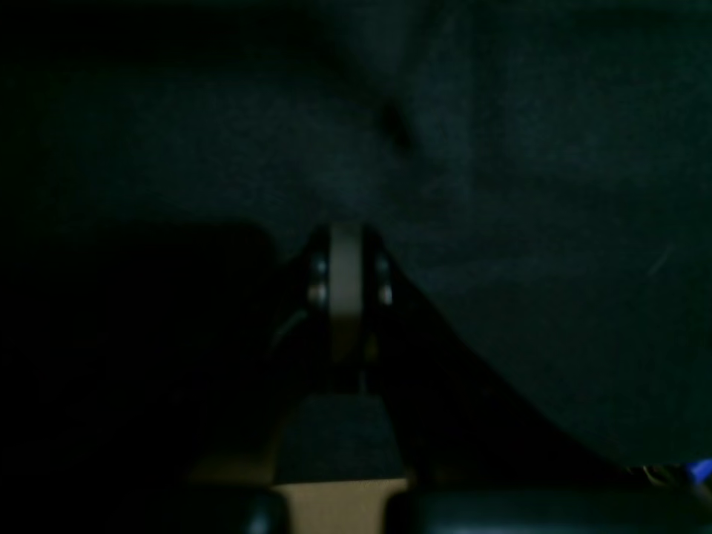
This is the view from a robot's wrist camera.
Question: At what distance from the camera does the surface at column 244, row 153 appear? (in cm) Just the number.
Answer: 13.4

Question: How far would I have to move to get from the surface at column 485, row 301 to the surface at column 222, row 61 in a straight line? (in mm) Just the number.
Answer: 121

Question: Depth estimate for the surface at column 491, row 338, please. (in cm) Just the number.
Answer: 15.6

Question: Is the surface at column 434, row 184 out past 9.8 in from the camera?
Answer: No

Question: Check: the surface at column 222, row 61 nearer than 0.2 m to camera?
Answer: Yes

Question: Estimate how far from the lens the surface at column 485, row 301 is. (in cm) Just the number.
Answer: 15.1

